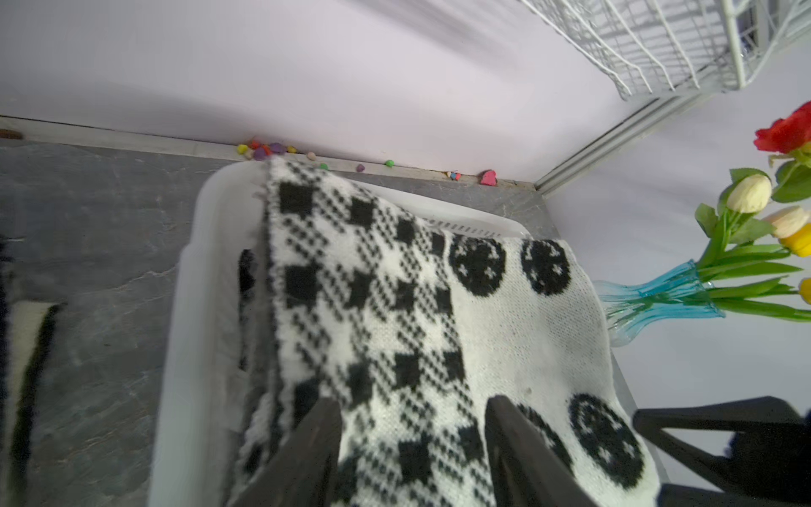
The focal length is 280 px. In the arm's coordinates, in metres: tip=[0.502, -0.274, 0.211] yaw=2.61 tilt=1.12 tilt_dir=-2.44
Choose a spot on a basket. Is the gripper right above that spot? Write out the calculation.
Basket: pixel (204, 391)
Spot straight below the gripper: (345, 417)
Gap right in the image ≈ -0.058 m
Gap up in the image ≈ 0.010 m
Image right, in the arm's axes = (cos(yaw), sin(yaw)) = (cos(2.61), sin(2.61)) = (-0.862, 0.507)
Image up, in the arm's axes = (-sin(yaw), cos(yaw)) = (-0.507, -0.862)
Move = gap right * image right + gap up * image up = -0.058 * (-0.862, 0.507) + 0.010 * (-0.507, -0.862) = (0.045, -0.038) m
Goal = tip + move = (0.502, -0.274) + (0.045, -0.038) = (0.547, -0.312) m
Length of the move = sqrt(0.045^2 + (-0.038)^2) = 0.059 m
Lined up (within 0.02 m)? 0.059 >= 0.02, so no
